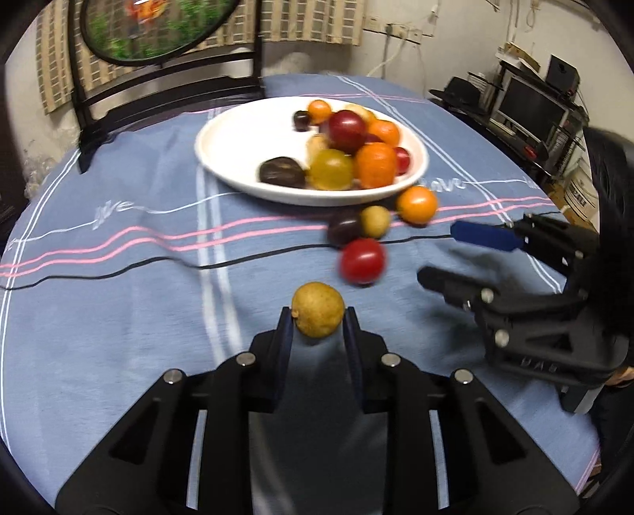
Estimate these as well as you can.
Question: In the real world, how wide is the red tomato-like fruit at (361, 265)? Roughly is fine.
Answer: Approximately 3 cm

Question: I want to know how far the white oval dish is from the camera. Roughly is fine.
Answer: Approximately 27 cm

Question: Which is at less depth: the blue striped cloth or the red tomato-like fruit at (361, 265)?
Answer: The red tomato-like fruit

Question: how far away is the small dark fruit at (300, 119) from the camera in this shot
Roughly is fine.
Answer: Approximately 28 cm

